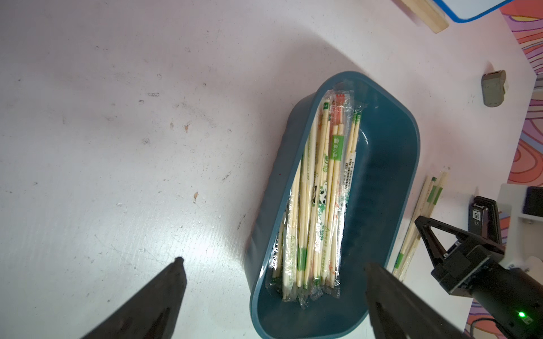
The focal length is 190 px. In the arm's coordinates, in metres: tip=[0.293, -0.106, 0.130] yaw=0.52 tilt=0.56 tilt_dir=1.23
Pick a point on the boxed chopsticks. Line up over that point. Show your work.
Boxed chopsticks: pixel (320, 199)
Going straight down, the gripper lands at: (224, 206)
Error right in the picture ≈ 0.108 m
Error up in the picture ≈ -0.001 m
Picture right, in the arm's axes = (cos(yaw), sin(yaw)) = (cos(0.52), sin(0.52)) = (0.868, 0.497)
Picture up, in the arm's axes = (-sin(yaw), cos(yaw)) = (-0.497, 0.868)
Move = error right * picture right + error up * picture up = 0.108 * (0.868, 0.497) + (-0.001) * (-0.497, 0.868) = (0.094, 0.053) m
Goal = tip + move = (0.293, -0.106) + (0.094, 0.053) = (0.387, -0.053) m
Length of the move = sqrt(0.094^2 + 0.053^2) = 0.108 m
Lined up already (within 0.02 m)? 0.108 >= 0.02, so no
